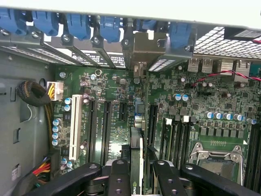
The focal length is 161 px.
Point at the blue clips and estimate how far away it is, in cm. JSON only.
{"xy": [77, 22], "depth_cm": 9.0}
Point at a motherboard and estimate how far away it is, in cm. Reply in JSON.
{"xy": [118, 87], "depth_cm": 21.7}
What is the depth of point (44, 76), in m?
0.20
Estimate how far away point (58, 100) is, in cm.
20.5
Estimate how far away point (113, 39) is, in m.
0.10
